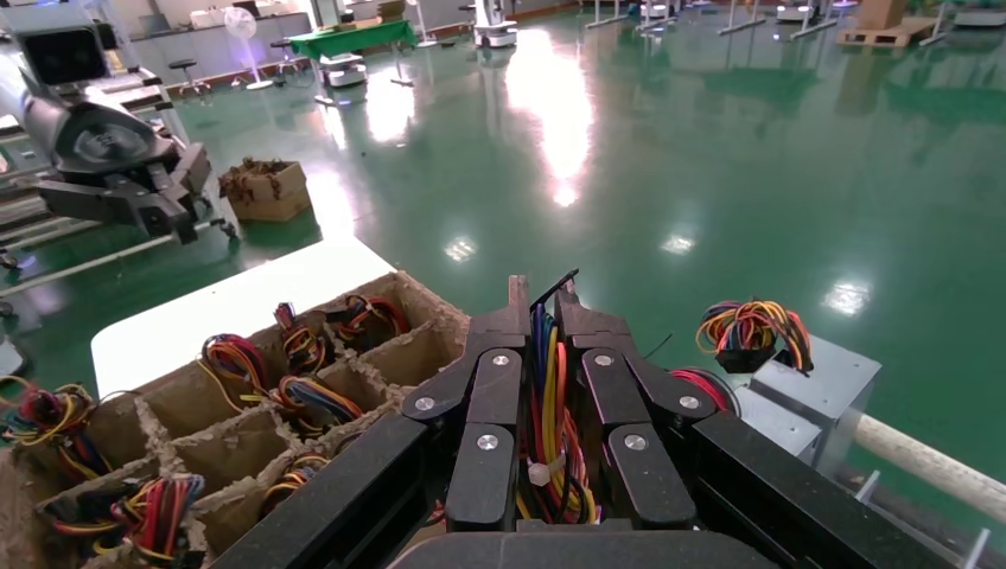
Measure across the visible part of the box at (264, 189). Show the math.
Actual size ≈ 35.7 cm
Edge pixels: (263, 219), (266, 162)
Size in pixels = √((266 - 263)² + (219 - 162)²) = 57 px
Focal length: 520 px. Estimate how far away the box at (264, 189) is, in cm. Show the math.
Distance from the camera = focal length × actual size / size in pixels = 520 × 35.7 / 57 = 325.7 cm
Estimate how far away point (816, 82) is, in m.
4.633
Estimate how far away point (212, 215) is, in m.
3.231
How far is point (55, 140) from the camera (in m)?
0.378
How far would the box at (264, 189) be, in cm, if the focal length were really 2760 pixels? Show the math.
Distance from the camera = focal length × actual size / size in pixels = 2760 × 35.7 / 57 = 1728.6 cm
